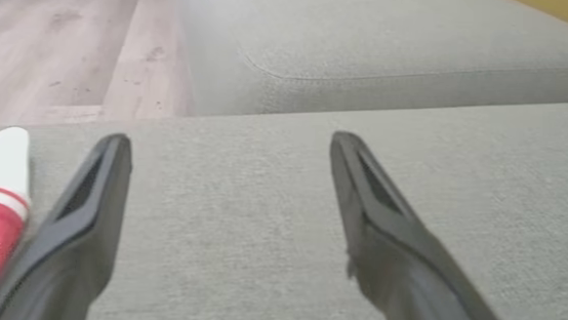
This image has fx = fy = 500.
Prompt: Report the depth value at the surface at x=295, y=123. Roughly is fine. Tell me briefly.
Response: From the viewpoint of this photo, the surface at x=295, y=123 is 40 centimeters away.

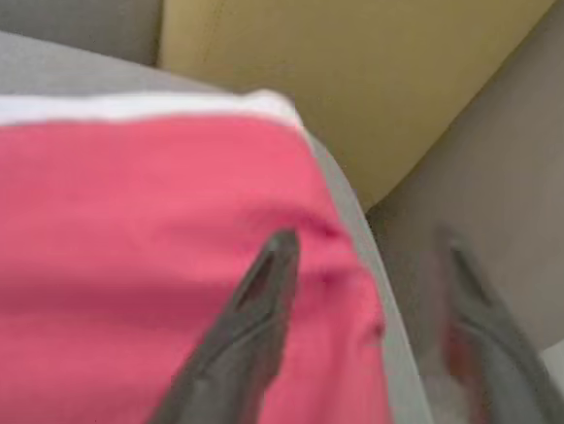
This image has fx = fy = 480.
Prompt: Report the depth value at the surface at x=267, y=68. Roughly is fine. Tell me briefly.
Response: From the viewpoint of this photo, the surface at x=267, y=68 is 42 centimeters away.

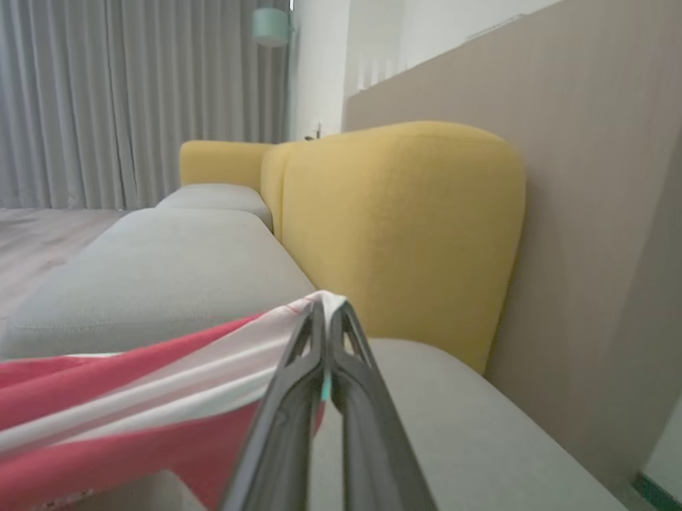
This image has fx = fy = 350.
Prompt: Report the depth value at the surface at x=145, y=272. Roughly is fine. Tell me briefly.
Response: From the viewpoint of this photo, the surface at x=145, y=272 is 68 centimeters away.

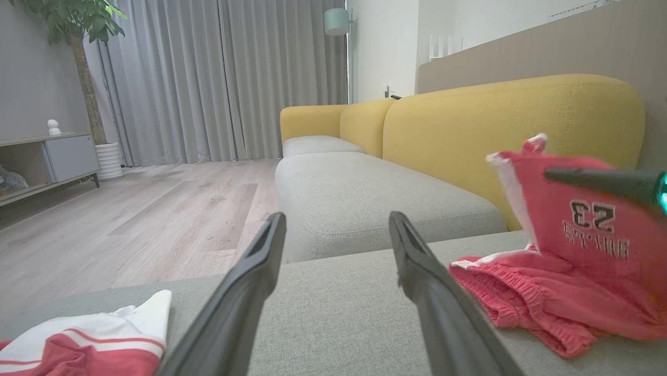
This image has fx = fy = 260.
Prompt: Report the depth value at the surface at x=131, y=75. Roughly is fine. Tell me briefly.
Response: From the viewpoint of this photo, the surface at x=131, y=75 is 304 centimeters away.

